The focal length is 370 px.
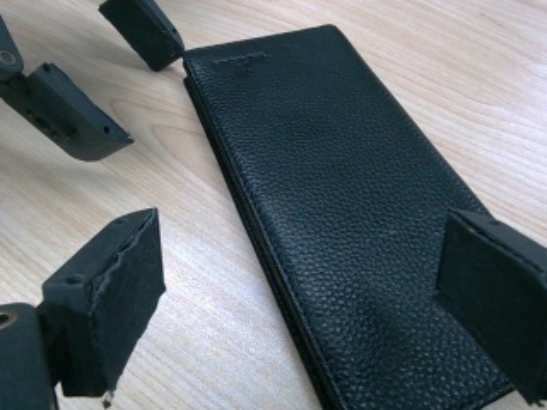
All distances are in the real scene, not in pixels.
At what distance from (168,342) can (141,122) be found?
107 millimetres

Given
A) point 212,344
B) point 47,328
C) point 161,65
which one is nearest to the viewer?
point 47,328

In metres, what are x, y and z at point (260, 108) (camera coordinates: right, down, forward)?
(-0.006, -0.044, 0.170)

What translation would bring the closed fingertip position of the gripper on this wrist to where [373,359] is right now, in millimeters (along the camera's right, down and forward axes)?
(25, 43, 5)

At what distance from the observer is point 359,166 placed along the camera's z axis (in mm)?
159

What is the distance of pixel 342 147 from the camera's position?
0.163 m

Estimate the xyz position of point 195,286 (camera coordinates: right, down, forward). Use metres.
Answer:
(-0.029, 0.030, 0.139)

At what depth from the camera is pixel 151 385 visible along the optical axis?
12.0 cm

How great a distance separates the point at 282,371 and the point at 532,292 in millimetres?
85

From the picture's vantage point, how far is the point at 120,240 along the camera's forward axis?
75 mm

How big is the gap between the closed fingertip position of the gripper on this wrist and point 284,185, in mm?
40

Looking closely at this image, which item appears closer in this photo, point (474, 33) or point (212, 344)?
point (212, 344)

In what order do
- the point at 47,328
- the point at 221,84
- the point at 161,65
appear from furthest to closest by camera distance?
1. the point at 161,65
2. the point at 221,84
3. the point at 47,328

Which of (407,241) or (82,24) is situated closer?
(407,241)

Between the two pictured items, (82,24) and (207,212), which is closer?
(207,212)

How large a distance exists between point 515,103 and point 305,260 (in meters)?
0.172

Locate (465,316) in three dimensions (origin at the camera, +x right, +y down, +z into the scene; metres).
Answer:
(0.044, 0.025, 0.084)

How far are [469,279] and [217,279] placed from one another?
0.088m

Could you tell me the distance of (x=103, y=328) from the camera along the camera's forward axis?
64 millimetres

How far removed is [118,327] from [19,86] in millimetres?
99

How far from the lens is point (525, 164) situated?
0.623ft

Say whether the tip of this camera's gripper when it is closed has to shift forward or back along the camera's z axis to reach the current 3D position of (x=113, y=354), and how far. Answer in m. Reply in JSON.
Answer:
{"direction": "back", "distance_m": 0.046}

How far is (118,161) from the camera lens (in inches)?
6.57

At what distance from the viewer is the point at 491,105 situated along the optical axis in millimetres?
213

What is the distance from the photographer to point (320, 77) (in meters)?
0.185

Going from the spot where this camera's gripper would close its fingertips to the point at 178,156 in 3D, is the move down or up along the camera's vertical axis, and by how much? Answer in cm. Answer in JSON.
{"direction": "up", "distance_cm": 2.9}

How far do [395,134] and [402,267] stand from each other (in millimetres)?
66
